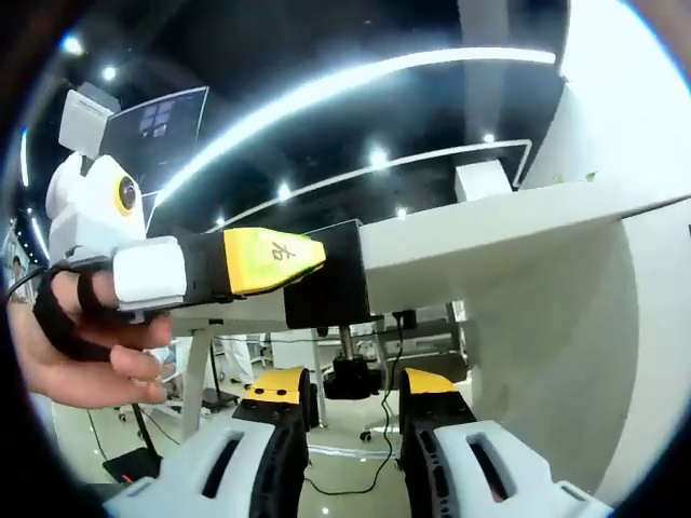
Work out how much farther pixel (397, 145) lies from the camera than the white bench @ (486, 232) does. Approximately 290 centimetres.
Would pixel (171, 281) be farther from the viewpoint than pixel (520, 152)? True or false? False.
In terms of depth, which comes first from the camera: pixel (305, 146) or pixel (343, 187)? Looks like pixel (305, 146).
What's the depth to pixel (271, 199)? I'd estimate 380 centimetres.
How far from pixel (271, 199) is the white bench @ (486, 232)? ~418 centimetres
